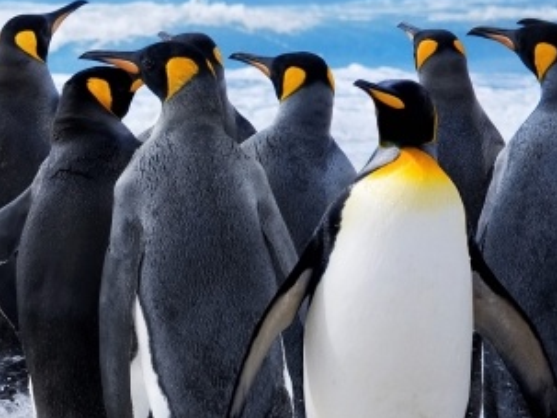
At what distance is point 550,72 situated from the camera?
8.66m

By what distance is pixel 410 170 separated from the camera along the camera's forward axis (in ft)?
20.9

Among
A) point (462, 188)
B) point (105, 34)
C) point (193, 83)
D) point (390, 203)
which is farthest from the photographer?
point (105, 34)

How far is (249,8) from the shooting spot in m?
47.7

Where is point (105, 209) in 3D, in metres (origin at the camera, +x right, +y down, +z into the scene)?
(-0.39, 0.00, 7.81)

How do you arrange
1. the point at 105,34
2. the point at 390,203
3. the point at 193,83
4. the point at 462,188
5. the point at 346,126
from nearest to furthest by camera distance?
the point at 390,203 < the point at 193,83 < the point at 462,188 < the point at 346,126 < the point at 105,34

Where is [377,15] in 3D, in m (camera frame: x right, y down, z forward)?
(1.35, -2.62, 46.67)

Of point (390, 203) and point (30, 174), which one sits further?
point (30, 174)

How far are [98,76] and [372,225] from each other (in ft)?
5.89

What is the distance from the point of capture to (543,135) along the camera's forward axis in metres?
8.39

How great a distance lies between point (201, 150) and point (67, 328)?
27.1 inches

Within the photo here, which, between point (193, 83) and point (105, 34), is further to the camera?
point (105, 34)

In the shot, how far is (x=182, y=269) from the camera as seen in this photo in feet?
23.3

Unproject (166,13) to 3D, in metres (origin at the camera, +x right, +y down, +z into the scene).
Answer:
(-1.50, -2.60, 45.80)

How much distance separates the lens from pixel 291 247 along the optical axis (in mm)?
7257

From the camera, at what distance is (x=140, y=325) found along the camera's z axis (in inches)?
283

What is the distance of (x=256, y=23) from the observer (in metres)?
46.0

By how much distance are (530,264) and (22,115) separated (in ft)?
8.26

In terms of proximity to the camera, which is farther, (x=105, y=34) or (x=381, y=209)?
(x=105, y=34)

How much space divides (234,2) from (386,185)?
42601mm

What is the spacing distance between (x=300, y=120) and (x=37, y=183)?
1081 millimetres

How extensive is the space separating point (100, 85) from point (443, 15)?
132ft

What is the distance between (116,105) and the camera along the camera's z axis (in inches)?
320
